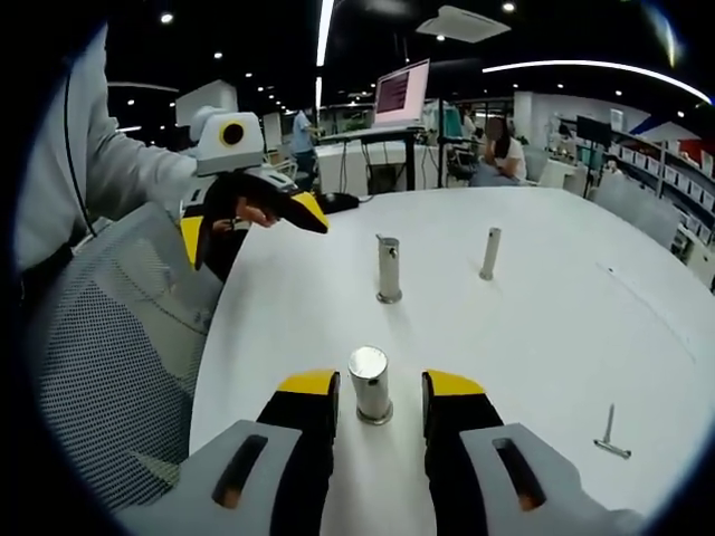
(1) please estimate depth for pixel 245,438
Round it. Spell it out.
Solution: five centimetres
(2) As seen in the photo, which lies farther from the camera: pixel 363,325 or pixel 181,222?
Solution: pixel 363,325
(3) Camera distance of pixel 516,318? Round it. Spell it out.
Solution: twenty centimetres
